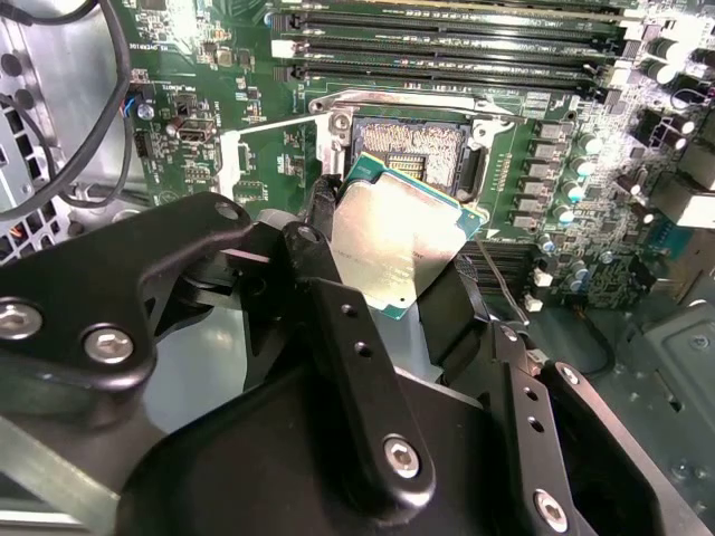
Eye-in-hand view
Which is the far one, pixel (512,297) or pixel (551,125)? The farther one is pixel (512,297).
ok so pixel (268,145) and pixel (460,360), which one is further away from the camera in this shot Pixel (268,145), by depth.
What's the distance from my viewpoint to pixel (219,111)? 222 millimeters, roughly.
Distance of pixel (171,264) from the lens? 85 millimeters.
